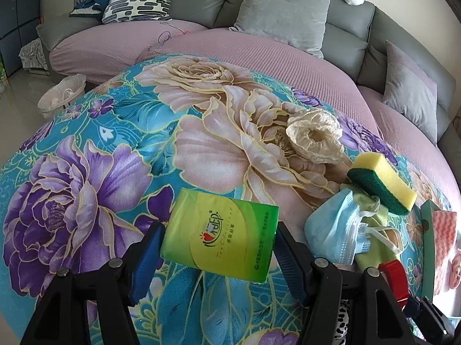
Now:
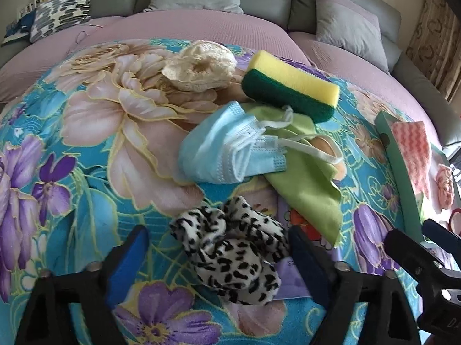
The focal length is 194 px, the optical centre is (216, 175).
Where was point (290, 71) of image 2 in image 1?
[391, 176]
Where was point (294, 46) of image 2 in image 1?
[367, 110]
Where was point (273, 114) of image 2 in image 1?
[366, 201]
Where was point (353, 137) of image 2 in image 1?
[405, 222]
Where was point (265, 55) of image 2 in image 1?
[381, 159]
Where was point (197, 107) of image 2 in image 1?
[313, 179]
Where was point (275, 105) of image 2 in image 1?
[369, 194]
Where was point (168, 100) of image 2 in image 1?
[289, 162]
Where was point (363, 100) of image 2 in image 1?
[416, 183]
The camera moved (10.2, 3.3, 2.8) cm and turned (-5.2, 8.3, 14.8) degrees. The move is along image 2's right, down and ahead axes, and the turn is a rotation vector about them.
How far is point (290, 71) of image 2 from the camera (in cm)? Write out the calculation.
Match in image 1: (391, 176)
Lens distortion: too large to triangulate
Depth: about 14.9 cm
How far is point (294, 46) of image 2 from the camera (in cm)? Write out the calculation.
Match in image 1: (367, 110)
Lens distortion: too large to triangulate
Depth: about 43.7 cm
